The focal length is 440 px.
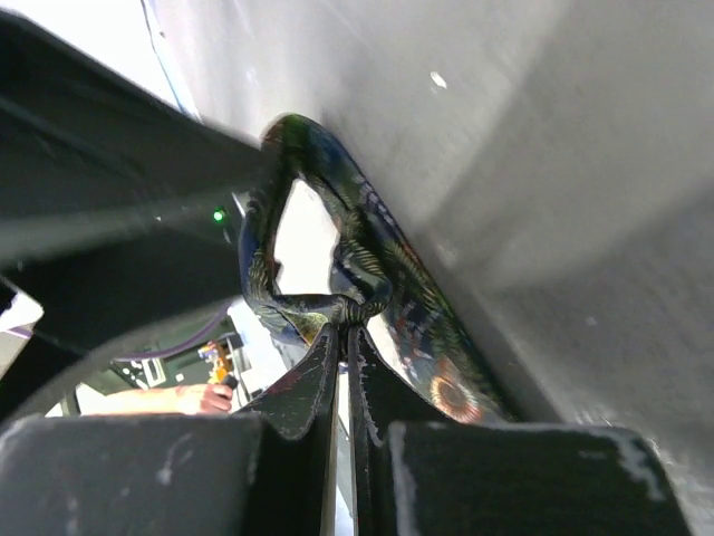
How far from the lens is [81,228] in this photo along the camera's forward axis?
10.5cm

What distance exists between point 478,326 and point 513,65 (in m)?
0.068

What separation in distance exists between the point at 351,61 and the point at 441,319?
0.083 m

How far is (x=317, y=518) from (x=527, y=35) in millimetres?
87

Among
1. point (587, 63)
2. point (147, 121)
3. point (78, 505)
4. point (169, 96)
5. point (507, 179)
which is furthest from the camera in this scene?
point (169, 96)

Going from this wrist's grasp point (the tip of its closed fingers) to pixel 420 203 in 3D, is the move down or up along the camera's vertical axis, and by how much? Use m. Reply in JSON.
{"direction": "up", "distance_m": 0.040}

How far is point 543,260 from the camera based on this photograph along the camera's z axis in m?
0.093

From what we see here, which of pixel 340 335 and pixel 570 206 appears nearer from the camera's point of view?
pixel 570 206

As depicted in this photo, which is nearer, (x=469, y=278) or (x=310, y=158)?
(x=469, y=278)

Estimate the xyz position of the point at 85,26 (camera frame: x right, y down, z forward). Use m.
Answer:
(-0.327, -0.295, 0.520)

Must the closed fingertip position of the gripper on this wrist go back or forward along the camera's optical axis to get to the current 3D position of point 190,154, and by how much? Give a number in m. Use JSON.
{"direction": "back", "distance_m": 0.032}

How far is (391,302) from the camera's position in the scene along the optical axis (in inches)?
5.87

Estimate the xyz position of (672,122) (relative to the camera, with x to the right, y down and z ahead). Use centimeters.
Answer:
(4.5, -2.1, 6.1)

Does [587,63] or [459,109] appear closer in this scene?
[587,63]

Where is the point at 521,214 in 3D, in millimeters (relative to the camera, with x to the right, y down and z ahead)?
(35, -12, 94)

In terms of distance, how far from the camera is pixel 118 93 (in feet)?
0.393

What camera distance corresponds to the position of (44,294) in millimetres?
163

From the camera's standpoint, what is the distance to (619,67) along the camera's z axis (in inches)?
2.56

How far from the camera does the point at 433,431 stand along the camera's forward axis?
0.033 meters

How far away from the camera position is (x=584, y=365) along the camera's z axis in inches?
3.65

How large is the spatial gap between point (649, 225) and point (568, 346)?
1.37 inches

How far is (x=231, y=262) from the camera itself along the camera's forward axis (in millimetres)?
180

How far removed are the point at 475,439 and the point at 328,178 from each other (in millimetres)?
137

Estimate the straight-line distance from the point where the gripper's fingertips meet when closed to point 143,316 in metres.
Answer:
0.079

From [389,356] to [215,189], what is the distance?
0.099 m

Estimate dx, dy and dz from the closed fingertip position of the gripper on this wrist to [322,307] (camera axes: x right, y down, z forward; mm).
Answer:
(-7, -9, -12)

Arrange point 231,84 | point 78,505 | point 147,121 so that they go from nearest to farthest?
1. point 78,505
2. point 147,121
3. point 231,84
